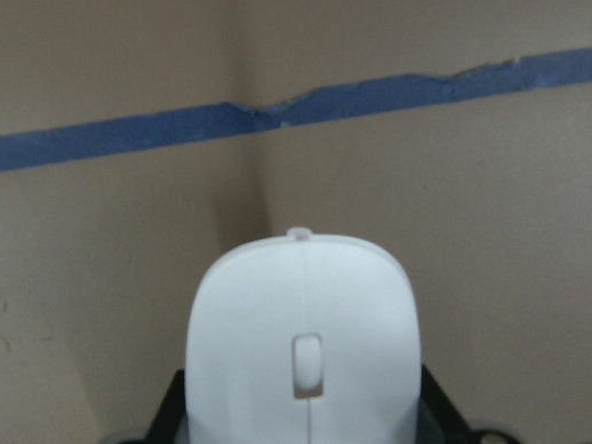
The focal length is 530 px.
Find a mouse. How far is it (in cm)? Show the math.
Position in the image: (303, 342)
Opposite edges: (186, 351), (419, 351)
Apparent size = 419 − 186 = 233 px
Actual size ≈ 5.7 cm
Depth = focal length × actual size ÷ apparent size = 530 × 5.7 ÷ 233 = 13.0 cm
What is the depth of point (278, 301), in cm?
12.3
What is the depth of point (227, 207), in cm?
16.2
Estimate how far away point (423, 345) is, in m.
0.186
